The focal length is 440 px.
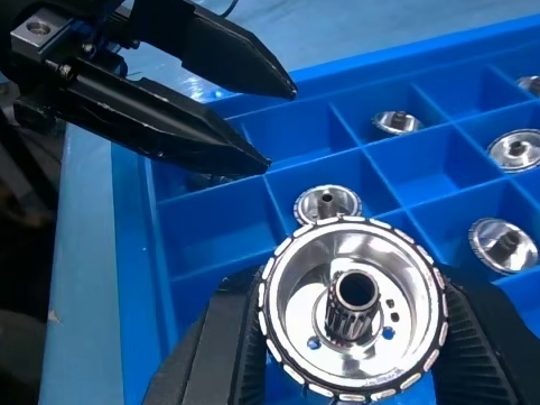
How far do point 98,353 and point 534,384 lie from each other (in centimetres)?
20.6

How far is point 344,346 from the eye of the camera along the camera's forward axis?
83 millimetres

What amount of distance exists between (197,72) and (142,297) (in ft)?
0.343

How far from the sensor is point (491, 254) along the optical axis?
0.192 meters

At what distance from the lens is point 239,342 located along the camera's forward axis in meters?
0.070

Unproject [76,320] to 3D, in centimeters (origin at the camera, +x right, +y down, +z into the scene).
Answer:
(-10.0, 6.1, 23.0)

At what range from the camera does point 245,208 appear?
0.228m

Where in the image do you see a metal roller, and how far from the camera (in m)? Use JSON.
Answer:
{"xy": [353, 300], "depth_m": 0.086}

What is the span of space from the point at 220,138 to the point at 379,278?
0.255 ft

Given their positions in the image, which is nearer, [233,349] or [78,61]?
[233,349]

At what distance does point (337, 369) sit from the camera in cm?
8.0

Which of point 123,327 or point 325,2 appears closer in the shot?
point 123,327

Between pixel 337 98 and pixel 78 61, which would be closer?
pixel 78 61

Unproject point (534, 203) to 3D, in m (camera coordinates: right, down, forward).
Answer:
(0.121, 0.000, 0.195)

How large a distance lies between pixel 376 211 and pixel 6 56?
16.5 cm

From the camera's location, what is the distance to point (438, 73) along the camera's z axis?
0.267 m

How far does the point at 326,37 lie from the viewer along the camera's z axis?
0.436 m

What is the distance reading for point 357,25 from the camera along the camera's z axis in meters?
0.448
